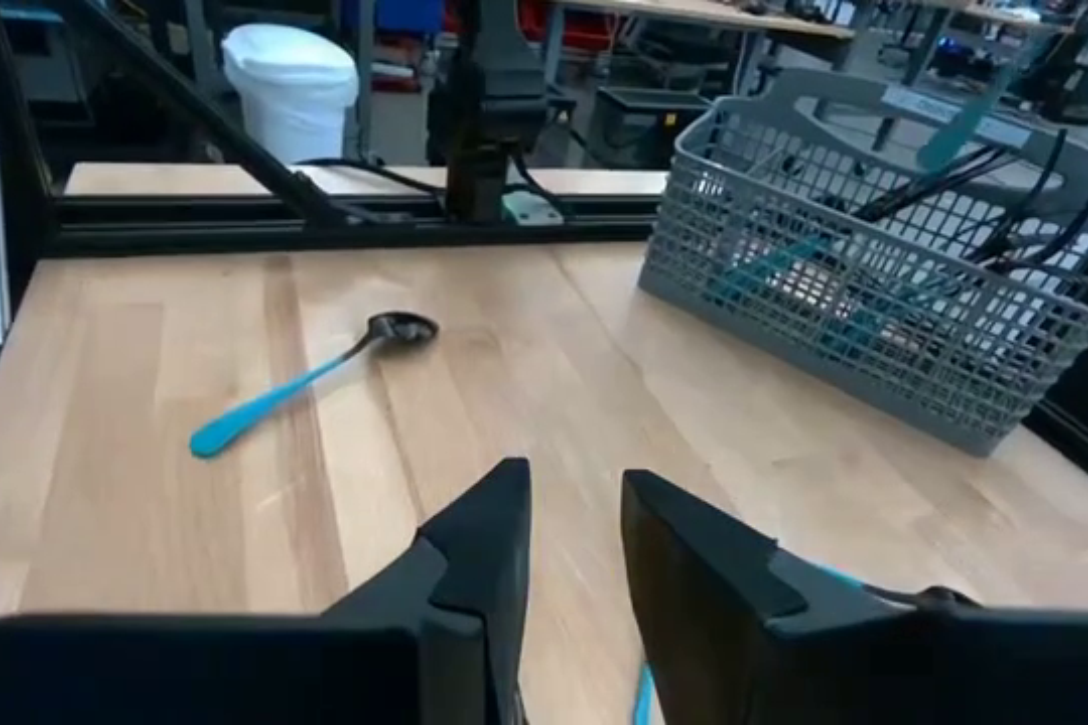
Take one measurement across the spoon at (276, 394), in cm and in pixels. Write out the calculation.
True size ≈ 18.5 cm
Edges: (190, 440), (424, 316)
Size in the image = sqrt((424 - 190)^2 + (440 - 316)^2) = 265 px
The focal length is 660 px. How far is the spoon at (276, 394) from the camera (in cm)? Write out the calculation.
Depth = focal length * true size / size in the image = 660 * 18.5 / 265 = 46.1 cm
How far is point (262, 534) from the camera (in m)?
0.334
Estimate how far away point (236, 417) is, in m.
0.388
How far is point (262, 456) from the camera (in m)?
0.376
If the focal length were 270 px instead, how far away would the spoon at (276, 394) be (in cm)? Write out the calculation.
Depth = focal length * true size / size in the image = 270 * 18.5 / 265 = 18.8 cm
